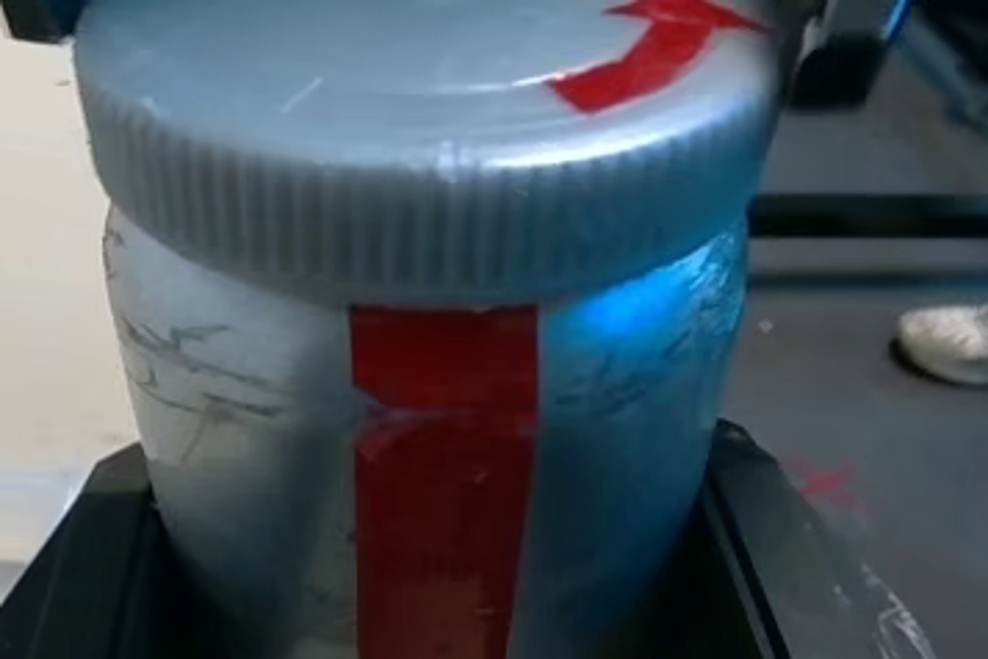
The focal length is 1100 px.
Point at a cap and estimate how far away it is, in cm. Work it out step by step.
Location: (424, 87)
Endpoints: (81, 89), (776, 89)
Apparent span = 776 − 81 = 695 px
Actual span ≈ 4.5 cm
Distance from the camera = focal length × actual span / apparent span = 1100 × 4.5 / 695 = 7.1 cm
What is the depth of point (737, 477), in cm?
9.7
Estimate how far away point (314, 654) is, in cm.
9.3
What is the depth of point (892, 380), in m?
1.43
